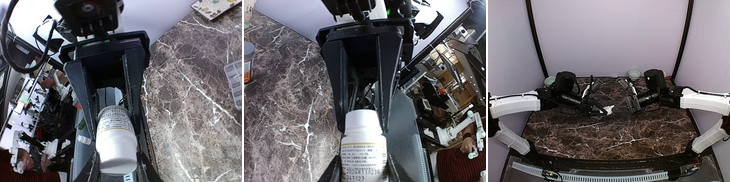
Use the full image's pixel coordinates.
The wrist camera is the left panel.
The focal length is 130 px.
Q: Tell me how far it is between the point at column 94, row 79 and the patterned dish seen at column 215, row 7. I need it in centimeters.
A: about 59.3 centimeters
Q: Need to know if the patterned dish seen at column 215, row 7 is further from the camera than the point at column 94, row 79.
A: yes
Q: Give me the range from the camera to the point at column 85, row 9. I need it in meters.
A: about 0.065 meters
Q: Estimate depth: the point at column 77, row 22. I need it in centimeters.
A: about 7.5 centimeters
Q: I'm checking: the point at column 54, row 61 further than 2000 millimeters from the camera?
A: no
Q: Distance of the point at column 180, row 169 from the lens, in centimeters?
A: about 25.4 centimeters
